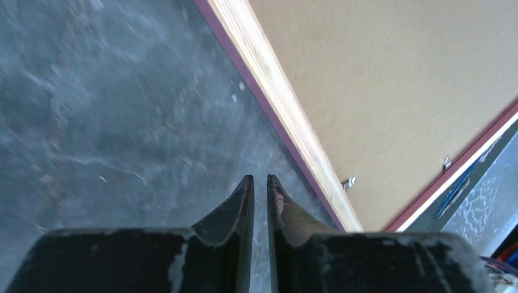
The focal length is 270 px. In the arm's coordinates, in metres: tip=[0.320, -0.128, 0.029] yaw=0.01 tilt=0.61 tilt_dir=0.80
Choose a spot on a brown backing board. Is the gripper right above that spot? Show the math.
Brown backing board: pixel (445, 101)
Where the gripper would land: (244, 162)
Gap right in the picture ≈ 0.208 m
Gap up in the picture ≈ 0.010 m
Picture right, in the arm's axes = (cos(yaw), sin(yaw)) = (cos(0.01), sin(0.01)) = (1.000, 0.010)
Picture up, in the arm's axes = (-sin(yaw), cos(yaw)) = (-0.010, 1.000)
Move = gap right · picture right + gap up · picture up = 0.208 · (1.000, 0.010) + 0.010 · (-0.010, 1.000) = (0.208, 0.012) m
New position = tip + move = (0.320, -0.128) + (0.208, 0.012) = (0.528, -0.116) m
Distance to move = √(0.208² + 0.012²) = 0.208 m
Lined up (within 0.02 m)? 0.208 ≥ 0.02, so no
